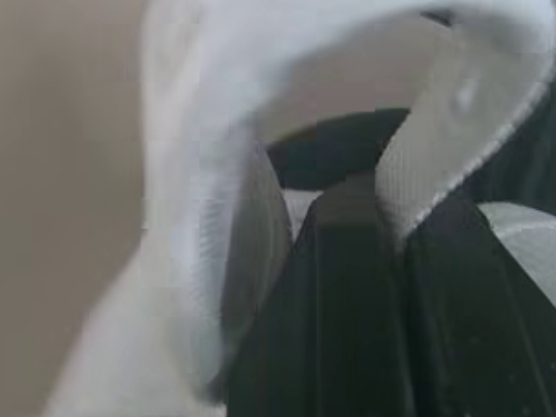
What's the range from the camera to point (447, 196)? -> 79 mm
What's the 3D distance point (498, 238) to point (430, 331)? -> 18 mm
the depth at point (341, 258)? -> 68 mm
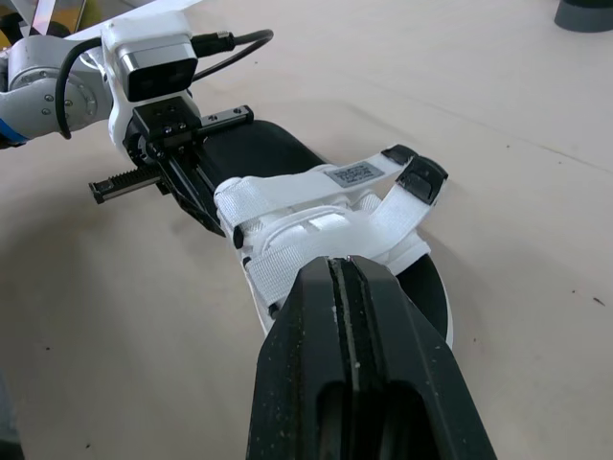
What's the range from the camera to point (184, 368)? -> 202 mm
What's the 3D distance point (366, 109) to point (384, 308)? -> 323 mm
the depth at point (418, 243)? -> 176 mm
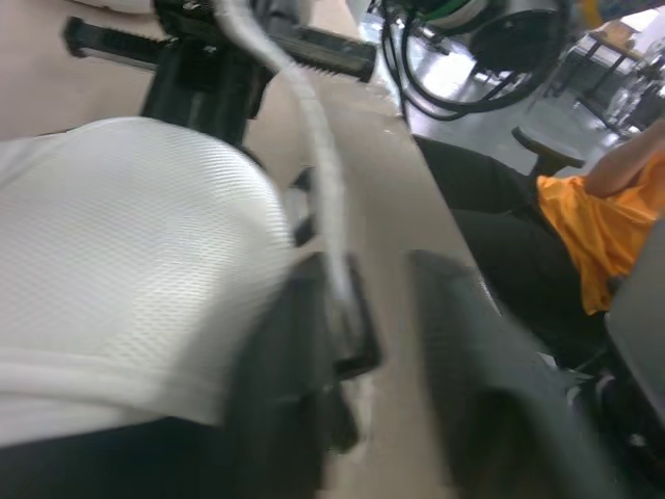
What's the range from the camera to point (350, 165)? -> 276 mm
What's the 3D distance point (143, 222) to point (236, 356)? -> 35 mm
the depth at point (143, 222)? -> 85 mm
